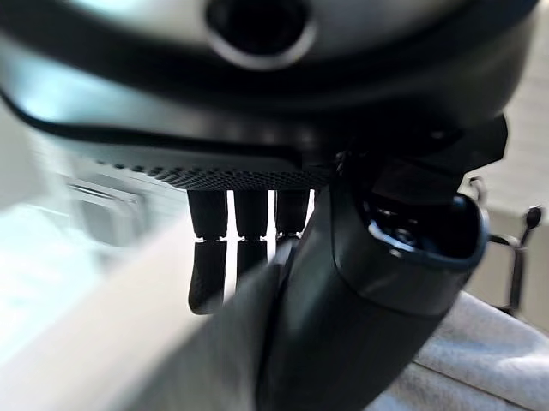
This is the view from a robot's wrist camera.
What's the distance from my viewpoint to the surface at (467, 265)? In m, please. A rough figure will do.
I'd say 0.06 m.
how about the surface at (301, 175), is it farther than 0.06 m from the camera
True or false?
True
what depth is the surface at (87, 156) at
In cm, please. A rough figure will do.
Around 6 cm.
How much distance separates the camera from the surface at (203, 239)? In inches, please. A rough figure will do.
Somewhere near 5 in.
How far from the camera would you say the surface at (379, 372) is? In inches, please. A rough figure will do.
It's about 3 in away.
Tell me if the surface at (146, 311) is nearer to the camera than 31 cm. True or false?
True
